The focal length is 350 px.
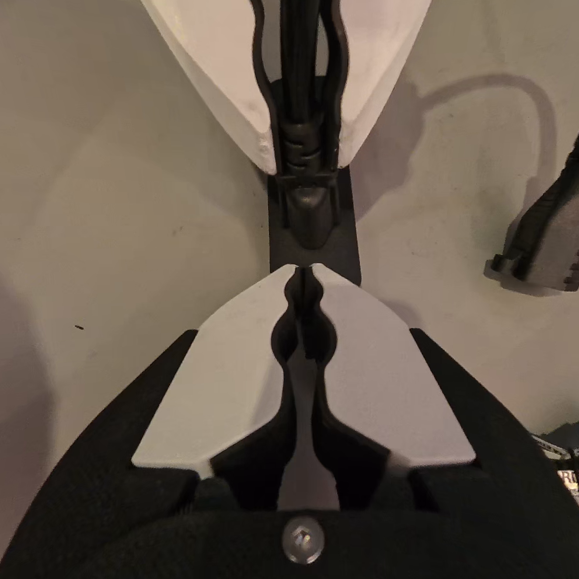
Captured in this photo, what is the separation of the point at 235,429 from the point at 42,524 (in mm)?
32

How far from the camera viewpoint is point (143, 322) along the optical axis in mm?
170

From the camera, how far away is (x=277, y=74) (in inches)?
8.13

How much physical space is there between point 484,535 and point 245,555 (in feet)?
0.119

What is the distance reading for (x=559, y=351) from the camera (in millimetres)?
149

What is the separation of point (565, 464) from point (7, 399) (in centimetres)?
22.8

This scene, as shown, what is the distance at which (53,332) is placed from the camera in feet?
0.567

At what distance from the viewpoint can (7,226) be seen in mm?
193

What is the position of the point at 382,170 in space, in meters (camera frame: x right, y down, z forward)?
(0.051, -0.063, 0.185)

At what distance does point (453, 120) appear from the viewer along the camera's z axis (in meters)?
0.191

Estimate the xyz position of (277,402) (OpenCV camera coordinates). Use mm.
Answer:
(-2, 24, 76)

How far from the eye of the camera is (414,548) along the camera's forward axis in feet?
0.157

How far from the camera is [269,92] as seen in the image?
0.323 ft

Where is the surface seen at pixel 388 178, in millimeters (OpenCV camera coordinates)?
(53, -58, 183)

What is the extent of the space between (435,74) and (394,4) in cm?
14.6

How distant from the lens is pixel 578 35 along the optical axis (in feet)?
0.661
